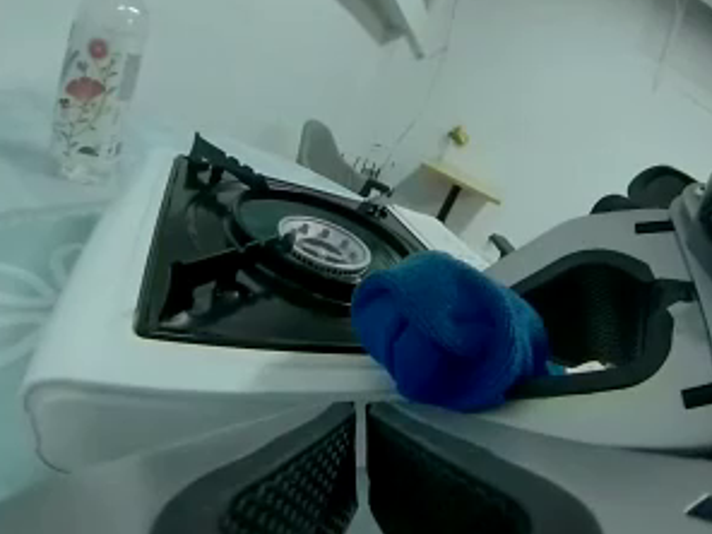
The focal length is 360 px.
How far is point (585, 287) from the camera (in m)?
0.129
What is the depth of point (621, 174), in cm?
246.3
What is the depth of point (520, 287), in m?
0.136
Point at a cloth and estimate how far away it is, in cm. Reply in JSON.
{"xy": [446, 325], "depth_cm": 10.3}
